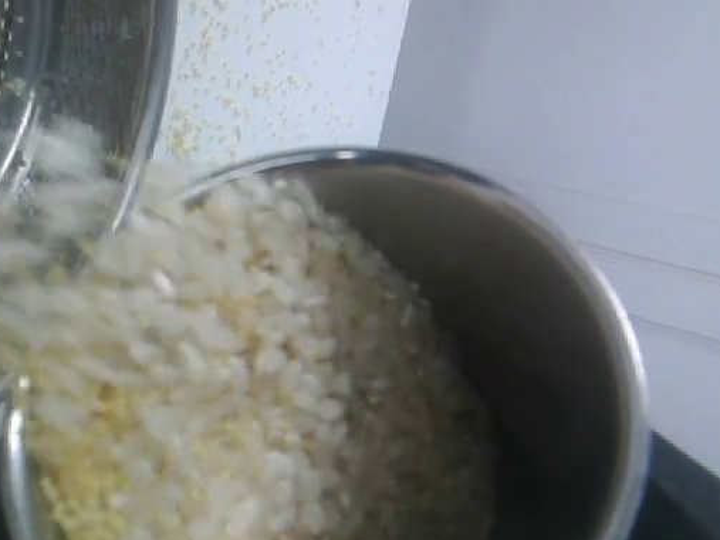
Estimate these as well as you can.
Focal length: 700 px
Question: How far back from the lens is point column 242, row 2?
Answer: 29.8 cm

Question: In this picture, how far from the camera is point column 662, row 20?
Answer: 84.2 cm

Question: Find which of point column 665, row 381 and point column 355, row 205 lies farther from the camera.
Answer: Point column 665, row 381

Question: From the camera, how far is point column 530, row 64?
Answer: 92.4 cm

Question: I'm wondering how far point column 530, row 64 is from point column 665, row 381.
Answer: 44.4 cm

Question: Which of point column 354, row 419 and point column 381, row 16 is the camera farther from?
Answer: Point column 381, row 16

